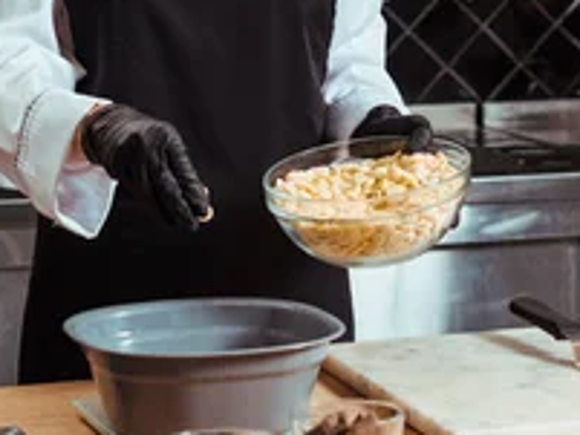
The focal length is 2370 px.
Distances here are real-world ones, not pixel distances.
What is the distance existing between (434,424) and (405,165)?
302mm

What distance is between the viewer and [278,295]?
9.50ft

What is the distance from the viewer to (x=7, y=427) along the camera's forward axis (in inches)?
88.5

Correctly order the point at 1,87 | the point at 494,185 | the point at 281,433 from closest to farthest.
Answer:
the point at 281,433, the point at 1,87, the point at 494,185

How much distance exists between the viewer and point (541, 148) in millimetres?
4454

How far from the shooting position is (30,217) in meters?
3.83

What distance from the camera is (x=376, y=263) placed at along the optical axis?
2382 millimetres

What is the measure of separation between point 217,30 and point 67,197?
1.22 feet

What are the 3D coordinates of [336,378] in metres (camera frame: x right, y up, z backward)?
(0.05, -0.17, -2.54)

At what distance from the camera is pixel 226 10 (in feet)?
9.37

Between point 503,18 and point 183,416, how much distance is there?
2.78 m

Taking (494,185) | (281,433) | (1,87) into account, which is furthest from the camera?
(494,185)

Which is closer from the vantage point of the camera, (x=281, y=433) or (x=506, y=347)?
(x=281, y=433)

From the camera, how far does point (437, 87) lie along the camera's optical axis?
4780 mm

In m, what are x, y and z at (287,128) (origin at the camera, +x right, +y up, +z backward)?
(0.00, 0.11, -2.90)

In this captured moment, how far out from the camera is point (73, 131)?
2.45 metres

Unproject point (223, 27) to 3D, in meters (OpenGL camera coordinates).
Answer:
(-0.08, 0.23, -2.86)

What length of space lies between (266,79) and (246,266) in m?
0.23

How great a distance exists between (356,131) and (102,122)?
1.92 feet

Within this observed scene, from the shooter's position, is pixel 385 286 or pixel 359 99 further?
pixel 385 286

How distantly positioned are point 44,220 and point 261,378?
774mm

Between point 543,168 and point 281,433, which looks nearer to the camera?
point 281,433

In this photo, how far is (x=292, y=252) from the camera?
2.89 meters
